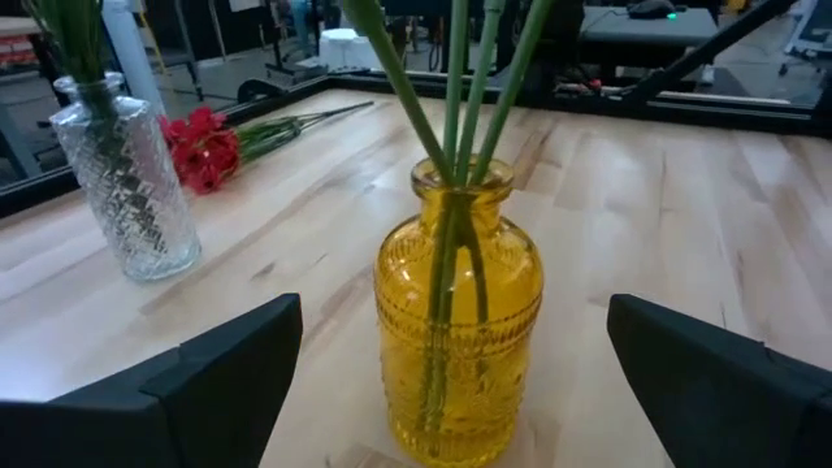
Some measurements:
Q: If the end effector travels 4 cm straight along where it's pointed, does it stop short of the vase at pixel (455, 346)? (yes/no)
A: No
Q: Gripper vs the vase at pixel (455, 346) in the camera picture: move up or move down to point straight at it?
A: Down
